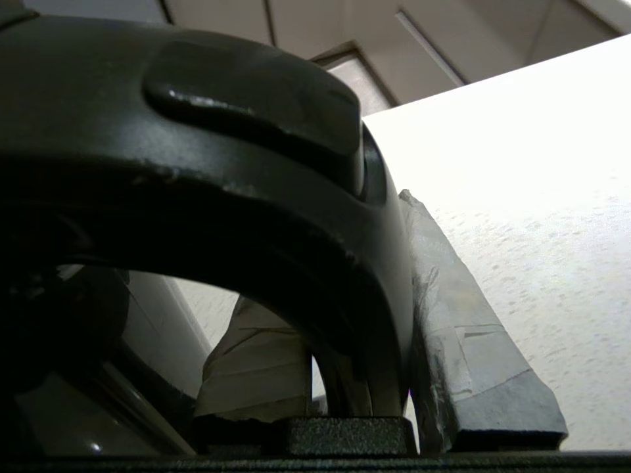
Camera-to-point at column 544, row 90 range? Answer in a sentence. Seen from the camera, the point at column 544, row 90 lies at a depth of 52 centimeters.
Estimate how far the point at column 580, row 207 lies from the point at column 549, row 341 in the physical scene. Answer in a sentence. As the crow flies, the point at column 549, row 341 to the point at column 580, row 207 is 15 centimeters.
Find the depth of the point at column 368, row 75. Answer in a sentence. The point at column 368, row 75 has a depth from the camera of 173 centimeters.
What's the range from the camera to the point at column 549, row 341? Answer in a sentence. The camera depth at the point at column 549, row 341 is 36 centimeters.
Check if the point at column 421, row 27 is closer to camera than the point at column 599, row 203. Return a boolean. false
